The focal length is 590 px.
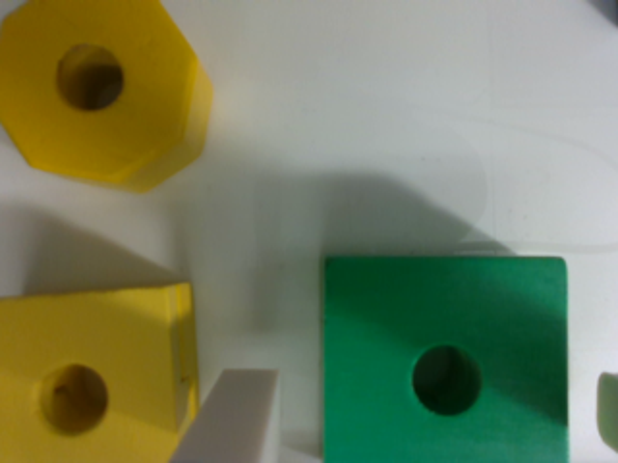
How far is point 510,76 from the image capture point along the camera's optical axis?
0.586 ft

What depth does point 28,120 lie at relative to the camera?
14.5 cm

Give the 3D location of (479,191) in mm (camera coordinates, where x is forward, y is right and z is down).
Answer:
(177, 50, -11)

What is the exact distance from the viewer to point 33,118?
0.145m

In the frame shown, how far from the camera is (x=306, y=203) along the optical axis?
0.176 meters

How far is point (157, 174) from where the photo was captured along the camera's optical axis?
16.4cm

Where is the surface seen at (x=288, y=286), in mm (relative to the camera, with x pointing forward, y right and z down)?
(175, -6, 17)

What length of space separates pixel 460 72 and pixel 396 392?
144 mm

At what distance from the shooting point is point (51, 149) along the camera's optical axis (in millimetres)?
145

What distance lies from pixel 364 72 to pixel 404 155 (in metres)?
0.028

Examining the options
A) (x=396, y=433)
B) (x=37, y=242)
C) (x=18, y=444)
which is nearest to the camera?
(x=396, y=433)

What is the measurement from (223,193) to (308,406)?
0.221ft

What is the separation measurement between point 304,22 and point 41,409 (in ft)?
0.419

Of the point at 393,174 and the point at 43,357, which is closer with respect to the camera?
the point at 43,357

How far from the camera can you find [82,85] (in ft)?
0.524

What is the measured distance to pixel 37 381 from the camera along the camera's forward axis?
0.470 feet

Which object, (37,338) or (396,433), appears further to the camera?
(37,338)

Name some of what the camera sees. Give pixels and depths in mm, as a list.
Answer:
- green block [445,357]: 42 mm
- yellow square block [91,363]: 143 mm
